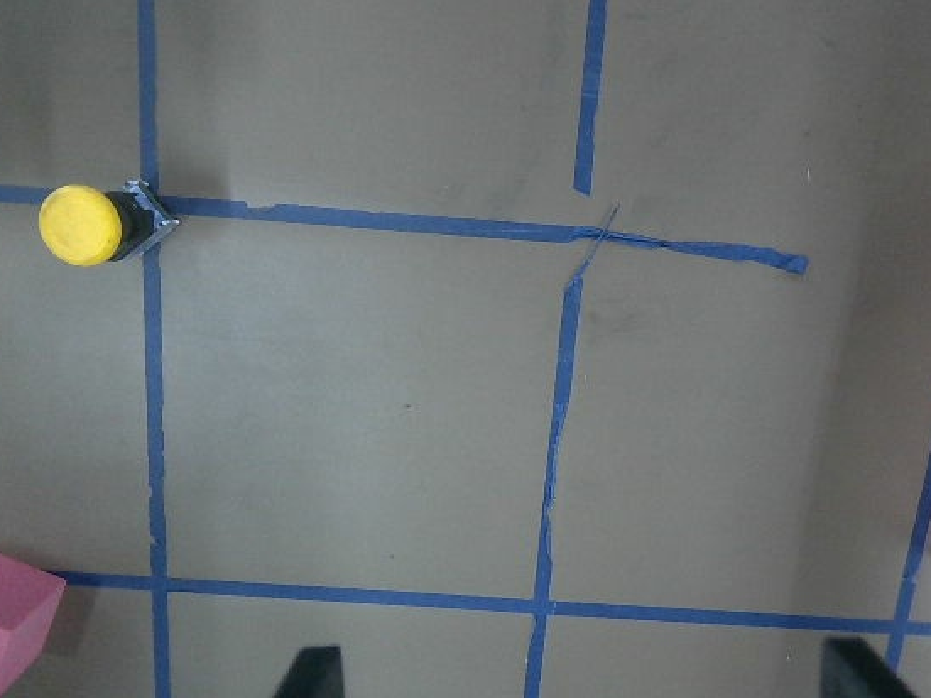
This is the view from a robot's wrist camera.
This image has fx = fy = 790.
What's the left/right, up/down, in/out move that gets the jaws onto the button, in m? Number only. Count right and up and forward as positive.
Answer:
(-0.218, +0.108, +0.220)
